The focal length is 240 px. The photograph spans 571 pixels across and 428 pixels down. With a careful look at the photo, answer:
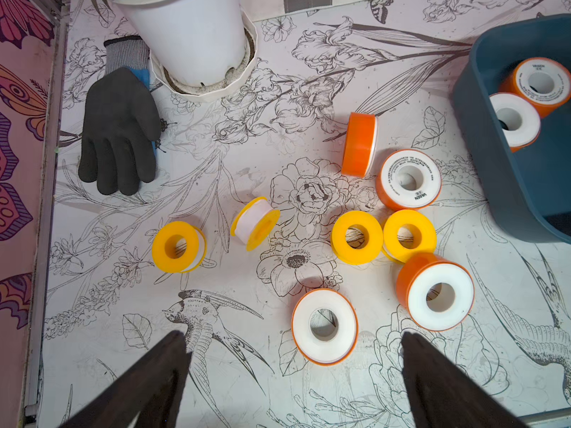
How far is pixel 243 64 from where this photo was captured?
367mm

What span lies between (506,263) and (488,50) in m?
0.242

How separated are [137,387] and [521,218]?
0.338 meters

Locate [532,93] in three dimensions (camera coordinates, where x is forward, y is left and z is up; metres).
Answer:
(0.281, -0.306, 0.140)

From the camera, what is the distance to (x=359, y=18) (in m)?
0.368

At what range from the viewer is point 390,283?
0.282 metres

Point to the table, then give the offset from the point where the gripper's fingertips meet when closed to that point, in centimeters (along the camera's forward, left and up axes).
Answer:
(372,389), offset (16.5, -9.1, -13.1)

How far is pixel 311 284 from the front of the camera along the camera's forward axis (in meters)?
0.293

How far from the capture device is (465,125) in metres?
0.294

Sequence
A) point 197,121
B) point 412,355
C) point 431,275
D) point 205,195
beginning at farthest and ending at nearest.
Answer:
point 197,121 > point 205,195 > point 431,275 > point 412,355

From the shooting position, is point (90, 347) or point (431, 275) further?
point (90, 347)

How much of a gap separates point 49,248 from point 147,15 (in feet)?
1.025

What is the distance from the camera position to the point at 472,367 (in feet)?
0.830

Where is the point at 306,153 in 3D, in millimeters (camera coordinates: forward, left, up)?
(330, -30, 78)

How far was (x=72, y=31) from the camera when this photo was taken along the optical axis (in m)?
0.429

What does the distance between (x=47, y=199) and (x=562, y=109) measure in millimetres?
743

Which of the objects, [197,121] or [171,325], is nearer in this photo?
[171,325]

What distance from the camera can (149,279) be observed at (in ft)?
1.037
